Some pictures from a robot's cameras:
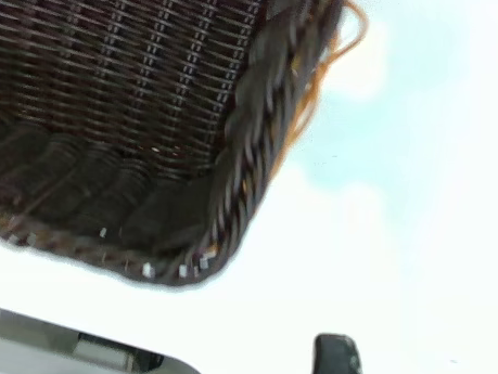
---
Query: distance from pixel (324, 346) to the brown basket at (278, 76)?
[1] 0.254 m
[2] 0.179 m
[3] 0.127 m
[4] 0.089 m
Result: [2] 0.179 m
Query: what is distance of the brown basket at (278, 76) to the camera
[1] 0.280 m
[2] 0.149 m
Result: [1] 0.280 m
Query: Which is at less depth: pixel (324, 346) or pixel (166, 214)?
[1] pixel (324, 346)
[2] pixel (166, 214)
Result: [1] pixel (324, 346)
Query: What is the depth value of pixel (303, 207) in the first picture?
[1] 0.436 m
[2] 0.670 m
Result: [1] 0.436 m
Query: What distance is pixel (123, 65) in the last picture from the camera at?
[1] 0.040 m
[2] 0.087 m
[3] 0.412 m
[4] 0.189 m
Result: [3] 0.412 m
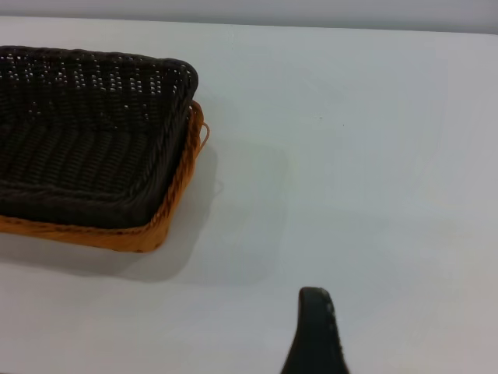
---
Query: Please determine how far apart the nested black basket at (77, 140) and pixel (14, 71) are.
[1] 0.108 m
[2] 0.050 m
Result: [1] 0.108 m
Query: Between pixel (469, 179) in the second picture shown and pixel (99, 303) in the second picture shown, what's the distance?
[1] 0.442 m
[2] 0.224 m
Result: [1] 0.442 m
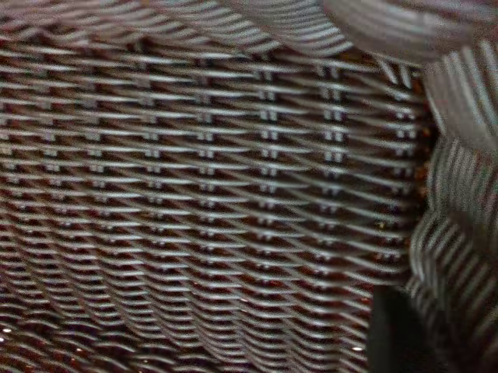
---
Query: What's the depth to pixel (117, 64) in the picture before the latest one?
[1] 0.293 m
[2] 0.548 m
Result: [2] 0.548 m
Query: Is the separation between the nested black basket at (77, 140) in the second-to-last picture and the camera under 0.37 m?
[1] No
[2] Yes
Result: [1] No
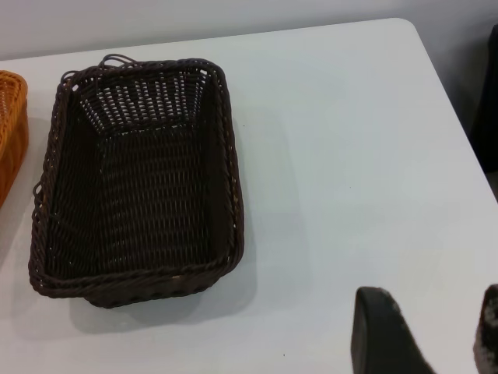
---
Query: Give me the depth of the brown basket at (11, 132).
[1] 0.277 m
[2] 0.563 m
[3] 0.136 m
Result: [2] 0.563 m
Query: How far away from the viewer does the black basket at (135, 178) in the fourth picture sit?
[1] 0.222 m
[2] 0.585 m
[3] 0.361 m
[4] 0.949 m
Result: [2] 0.585 m
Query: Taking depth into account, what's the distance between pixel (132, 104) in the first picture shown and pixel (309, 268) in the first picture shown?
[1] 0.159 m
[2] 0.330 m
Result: [1] 0.159 m
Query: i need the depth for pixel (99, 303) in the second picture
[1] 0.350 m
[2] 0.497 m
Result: [2] 0.497 m
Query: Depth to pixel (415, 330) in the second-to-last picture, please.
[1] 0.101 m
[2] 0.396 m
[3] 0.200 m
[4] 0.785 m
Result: [1] 0.101 m
